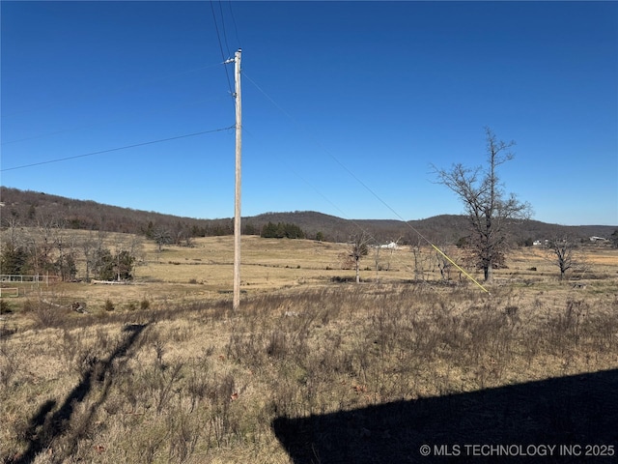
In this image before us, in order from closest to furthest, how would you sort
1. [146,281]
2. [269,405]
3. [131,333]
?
[269,405], [131,333], [146,281]

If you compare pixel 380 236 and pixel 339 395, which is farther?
pixel 380 236

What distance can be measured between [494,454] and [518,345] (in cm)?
441

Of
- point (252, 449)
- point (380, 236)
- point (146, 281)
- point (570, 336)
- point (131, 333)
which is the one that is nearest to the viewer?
point (252, 449)

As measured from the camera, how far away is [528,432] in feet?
15.8

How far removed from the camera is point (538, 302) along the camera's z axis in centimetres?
1370

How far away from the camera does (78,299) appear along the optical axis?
31766 millimetres

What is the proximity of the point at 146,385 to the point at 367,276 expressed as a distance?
51026mm

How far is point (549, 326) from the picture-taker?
9.42 m

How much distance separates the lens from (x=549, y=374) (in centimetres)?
673

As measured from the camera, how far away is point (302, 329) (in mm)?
9586

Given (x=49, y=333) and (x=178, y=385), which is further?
(x=49, y=333)

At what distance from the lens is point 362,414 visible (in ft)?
17.4

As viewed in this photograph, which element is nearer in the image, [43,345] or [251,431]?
[251,431]

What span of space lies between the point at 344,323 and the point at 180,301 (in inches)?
846

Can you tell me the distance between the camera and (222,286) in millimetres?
45281

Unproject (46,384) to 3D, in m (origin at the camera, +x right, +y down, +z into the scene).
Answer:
(-4.23, 2.46, 6.51)

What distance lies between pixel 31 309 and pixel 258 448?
70.7 ft

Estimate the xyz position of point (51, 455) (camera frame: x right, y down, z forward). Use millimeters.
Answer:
(-2741, 2381, 4293)

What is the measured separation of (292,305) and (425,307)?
4.47 m

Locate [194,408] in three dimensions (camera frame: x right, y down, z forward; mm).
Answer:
(-1539, 2370, 5422)

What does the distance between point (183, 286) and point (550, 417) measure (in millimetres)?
43010

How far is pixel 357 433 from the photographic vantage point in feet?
15.9
